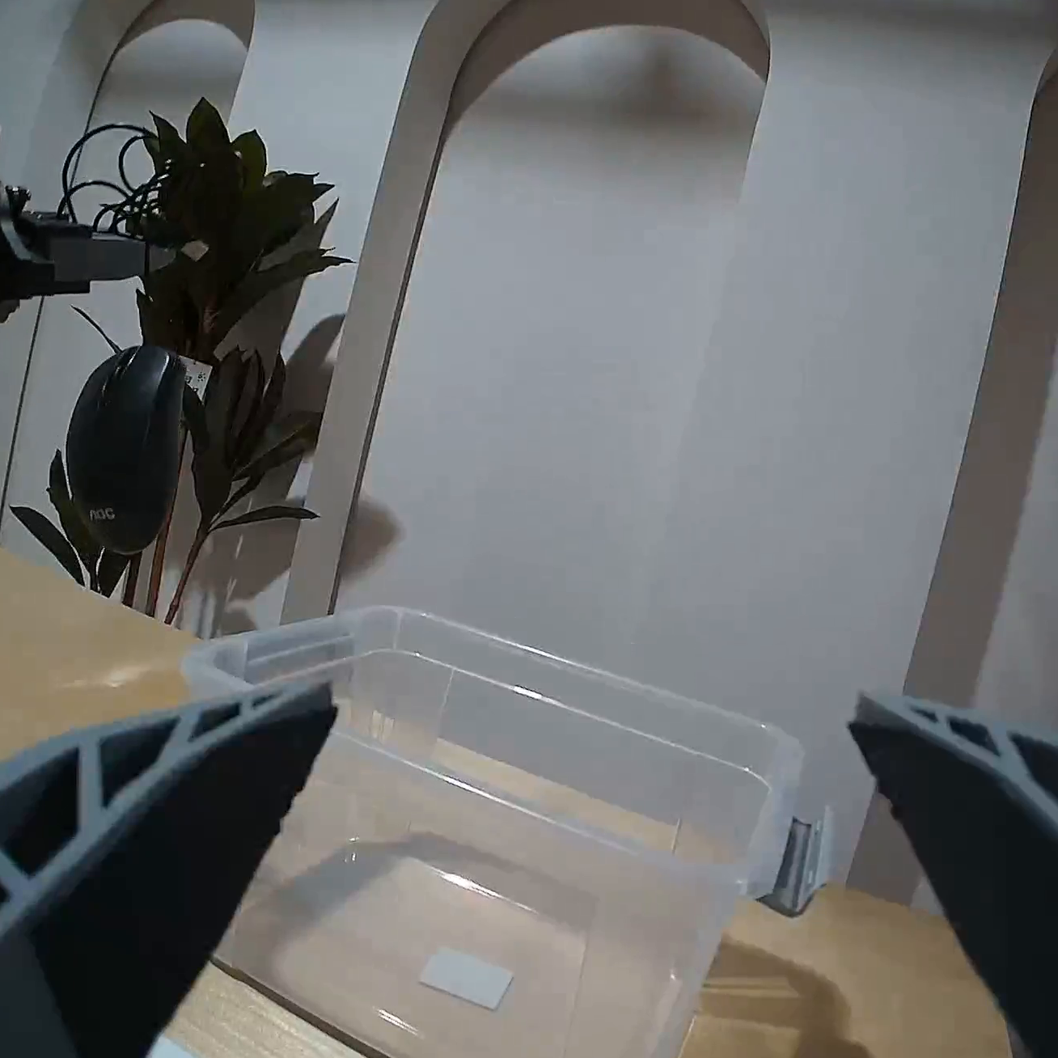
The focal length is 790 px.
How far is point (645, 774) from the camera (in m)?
0.466
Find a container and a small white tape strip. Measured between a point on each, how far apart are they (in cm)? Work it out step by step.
Container: pixel (514, 856), depth ≈ 29.4 cm
Small white tape strip: pixel (457, 974), depth ≈ 31.3 cm
Difference across the image ≈ 6.9 cm
Depth difference = 31.3 - 29.4 = 1.9 cm
Straight-line distance = √(difference across the image² + depth difference²) = √(6.9² + 1.9²) = 7.2 cm
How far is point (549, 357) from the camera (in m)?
1.775
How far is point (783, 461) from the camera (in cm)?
143.9
